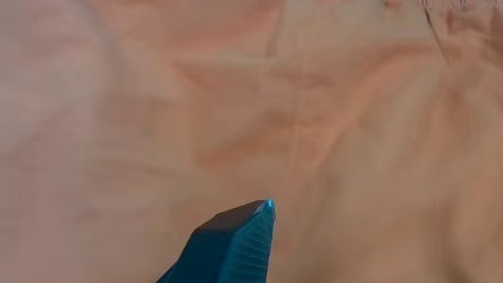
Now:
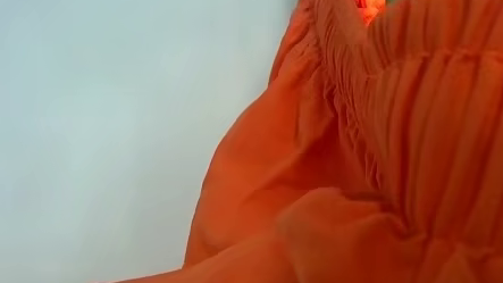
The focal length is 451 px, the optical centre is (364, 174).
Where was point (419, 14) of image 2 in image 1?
moved
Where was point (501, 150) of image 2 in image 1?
moved
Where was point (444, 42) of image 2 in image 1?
moved
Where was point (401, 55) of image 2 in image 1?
moved
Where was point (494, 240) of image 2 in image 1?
moved
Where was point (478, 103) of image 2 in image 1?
moved
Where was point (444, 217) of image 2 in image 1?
moved
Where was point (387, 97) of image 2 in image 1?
moved
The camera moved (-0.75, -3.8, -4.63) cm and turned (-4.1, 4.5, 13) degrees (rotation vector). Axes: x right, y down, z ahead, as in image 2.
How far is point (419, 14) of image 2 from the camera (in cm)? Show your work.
Same point in image 1: it moved, so can't triangulate
Depth by eye ≈ 7.6 cm
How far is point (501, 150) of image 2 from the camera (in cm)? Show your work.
Same point in image 1: it moved, so can't triangulate
Depth by eye ≈ 6.8 cm
